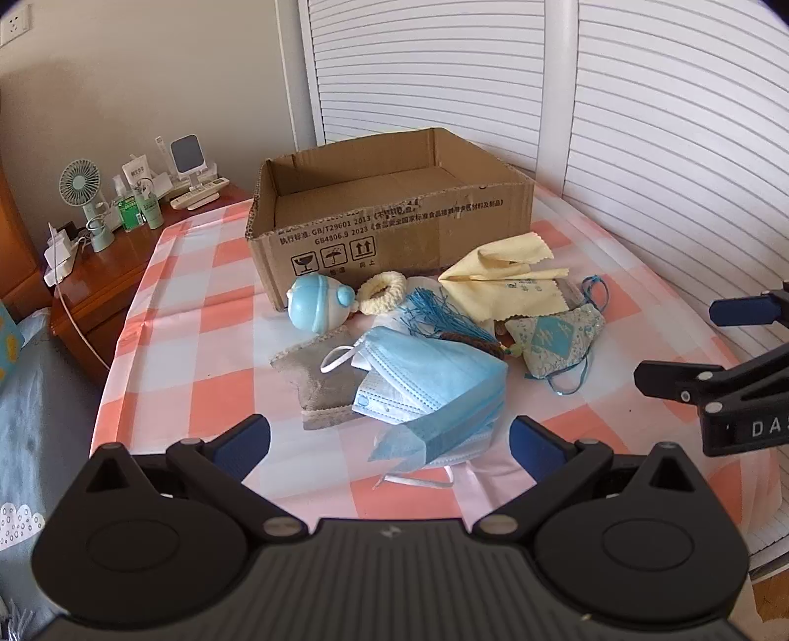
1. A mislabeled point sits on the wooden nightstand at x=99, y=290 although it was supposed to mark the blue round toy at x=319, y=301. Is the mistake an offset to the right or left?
Left
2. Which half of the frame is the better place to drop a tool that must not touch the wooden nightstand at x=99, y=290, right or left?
Right
